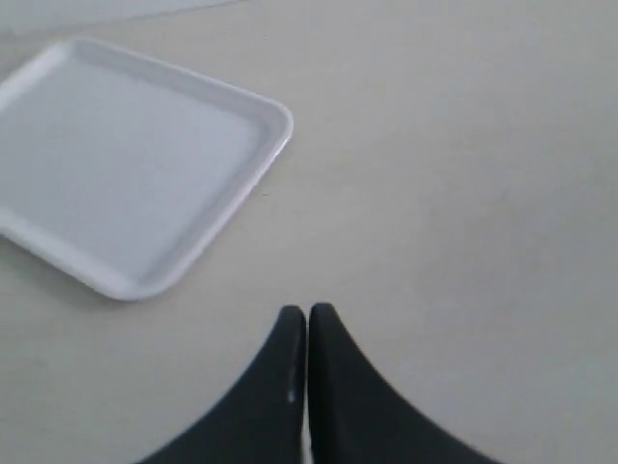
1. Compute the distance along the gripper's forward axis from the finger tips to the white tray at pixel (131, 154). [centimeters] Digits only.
27.6
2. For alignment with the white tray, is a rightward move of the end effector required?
no
